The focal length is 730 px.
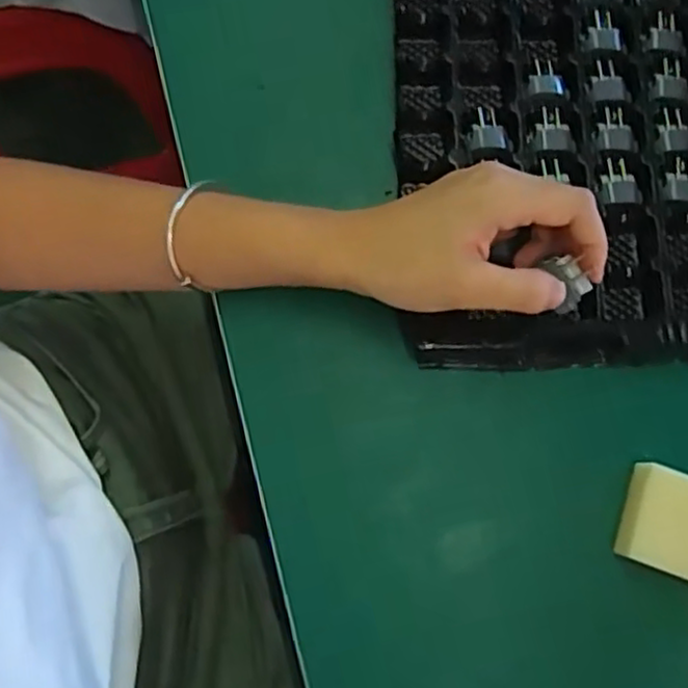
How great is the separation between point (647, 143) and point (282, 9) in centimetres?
44.5

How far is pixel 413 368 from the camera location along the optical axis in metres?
0.421

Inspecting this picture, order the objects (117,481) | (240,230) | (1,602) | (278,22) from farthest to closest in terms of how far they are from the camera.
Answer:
(278,22) → (117,481) → (240,230) → (1,602)

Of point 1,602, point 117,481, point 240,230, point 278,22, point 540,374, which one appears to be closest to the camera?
point 1,602

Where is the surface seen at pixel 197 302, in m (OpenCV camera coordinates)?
(-0.111, -0.033, 0.568)

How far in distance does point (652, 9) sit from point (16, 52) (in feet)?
2.132

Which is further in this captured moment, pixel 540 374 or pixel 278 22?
pixel 278 22

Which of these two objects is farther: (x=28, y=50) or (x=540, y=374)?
(x=28, y=50)

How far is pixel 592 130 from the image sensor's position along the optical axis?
418 millimetres

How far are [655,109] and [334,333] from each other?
233 mm

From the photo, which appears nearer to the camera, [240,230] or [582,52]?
[240,230]

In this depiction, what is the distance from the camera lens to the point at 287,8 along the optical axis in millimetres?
715

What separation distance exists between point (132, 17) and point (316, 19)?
184mm

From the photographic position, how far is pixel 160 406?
1.771 ft

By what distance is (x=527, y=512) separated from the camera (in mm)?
401

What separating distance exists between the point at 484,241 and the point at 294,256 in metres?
0.098

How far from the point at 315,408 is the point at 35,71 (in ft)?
1.964

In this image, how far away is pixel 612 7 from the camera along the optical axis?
1.407ft

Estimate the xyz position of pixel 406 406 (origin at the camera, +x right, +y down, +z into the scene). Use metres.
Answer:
(0.036, 0.034, 0.418)

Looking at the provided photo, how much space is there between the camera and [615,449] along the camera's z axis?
0.406 meters

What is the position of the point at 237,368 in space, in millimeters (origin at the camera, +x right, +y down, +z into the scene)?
(-59, 12, 420)

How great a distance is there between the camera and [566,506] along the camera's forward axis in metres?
0.401

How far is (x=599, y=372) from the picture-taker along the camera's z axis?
1.368ft
